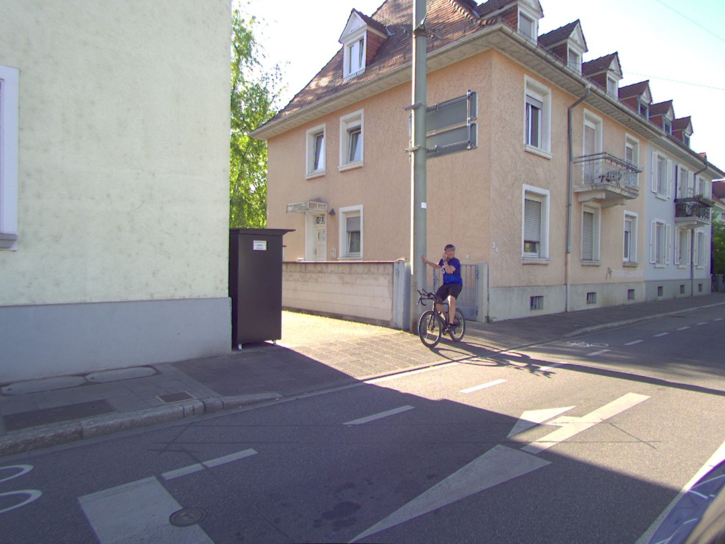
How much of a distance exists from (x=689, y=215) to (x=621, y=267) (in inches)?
337

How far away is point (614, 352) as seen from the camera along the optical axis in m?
8.49

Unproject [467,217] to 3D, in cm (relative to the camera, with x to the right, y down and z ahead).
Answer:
(294, -149, 1284)

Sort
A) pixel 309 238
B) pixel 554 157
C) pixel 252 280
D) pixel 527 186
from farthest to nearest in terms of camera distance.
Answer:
pixel 309 238
pixel 554 157
pixel 527 186
pixel 252 280

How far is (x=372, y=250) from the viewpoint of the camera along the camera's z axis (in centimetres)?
1565

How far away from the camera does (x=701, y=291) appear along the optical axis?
27219 mm

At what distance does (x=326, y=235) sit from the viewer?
17534 millimetres

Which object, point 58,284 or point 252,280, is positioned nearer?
point 58,284

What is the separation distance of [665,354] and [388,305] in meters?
5.28

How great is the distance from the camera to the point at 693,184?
25780mm

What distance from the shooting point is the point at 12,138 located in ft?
16.9

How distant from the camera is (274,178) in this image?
20292 millimetres

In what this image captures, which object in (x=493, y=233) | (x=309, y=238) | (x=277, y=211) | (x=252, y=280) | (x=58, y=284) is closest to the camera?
(x=58, y=284)

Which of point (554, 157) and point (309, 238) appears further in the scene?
point (309, 238)

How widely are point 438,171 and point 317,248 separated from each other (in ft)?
22.2

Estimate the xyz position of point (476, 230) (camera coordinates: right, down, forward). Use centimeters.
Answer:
(314, -113, 1267)

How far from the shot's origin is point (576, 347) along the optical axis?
29.9 feet

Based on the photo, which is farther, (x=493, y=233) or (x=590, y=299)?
(x=590, y=299)

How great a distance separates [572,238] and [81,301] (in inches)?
568

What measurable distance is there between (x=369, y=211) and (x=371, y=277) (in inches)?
213

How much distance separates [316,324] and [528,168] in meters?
7.94

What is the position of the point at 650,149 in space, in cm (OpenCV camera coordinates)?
(1295, -531, 2092)

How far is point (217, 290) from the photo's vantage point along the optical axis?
23.0 ft
